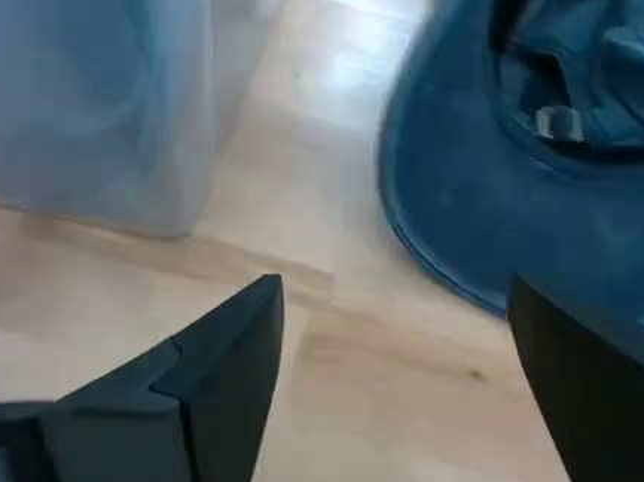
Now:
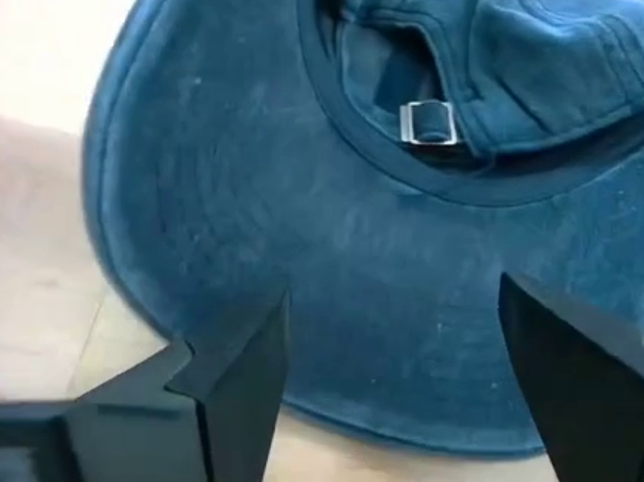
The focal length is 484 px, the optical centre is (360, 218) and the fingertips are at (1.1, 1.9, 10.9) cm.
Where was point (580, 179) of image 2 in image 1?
out of view
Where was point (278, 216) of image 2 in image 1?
[461, 176]
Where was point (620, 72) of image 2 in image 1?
out of view
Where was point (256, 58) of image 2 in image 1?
[458, 75]
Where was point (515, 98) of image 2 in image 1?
[627, 108]
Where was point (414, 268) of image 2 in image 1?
[547, 218]
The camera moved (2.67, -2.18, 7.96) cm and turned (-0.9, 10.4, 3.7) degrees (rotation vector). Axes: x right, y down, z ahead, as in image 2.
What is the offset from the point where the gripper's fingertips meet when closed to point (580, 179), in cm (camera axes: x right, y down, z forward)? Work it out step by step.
Match in image 1: out of view, so can't triangulate
Depth: about 16.2 cm
Right of the camera = (x - centre x) * depth / focal length = (580 - 360) * 16.2 / 484 = 7.4 cm
Down from the camera = (y - centre y) * depth / focal length = (179 - 218) * 16.2 / 484 = -1.3 cm
From the fingertips = (right, down, depth) - fingertips = (7.4, -1.3, 16.2) - (1.1, 1.9, 10.9) = (6.3, -3.2, 5.3) cm
Between the fingers? no
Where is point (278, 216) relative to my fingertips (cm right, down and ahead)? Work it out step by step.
Match in image 1: (461, 176)
Lens distortion: small
Without the rotation = (461, 176) rotated by (0.9, -10.4, -3.7) degrees = (369, 166)
Shift in x = 369 - 278 = 91 px
Pixels from centre = 369 - 360 = 9 px
Depth = (focal length * move right - pixels from centre * move ahead) / shift = (484 * 2.67 - 9 * 7.96) / 91 = (1292.28 - 71.64) / 91 = 1220.64 / 91 = 13.4 cm
Right of the camera = (x - centre x) * depth / focal length = (278 - 360) * 13.4 / 484 = -2.3 cm
Down from the camera = (y - centre y) * depth / focal length = (216 - 218) * 13.4 / 484 = -0.1 cm
From the fingertips = (right, down, depth) - fingertips = (-2.3, -0.1, 13.4) - (1.1, 1.9, 10.9) = (-3.4, -2.0, 2.5) cm
Between the fingers? no
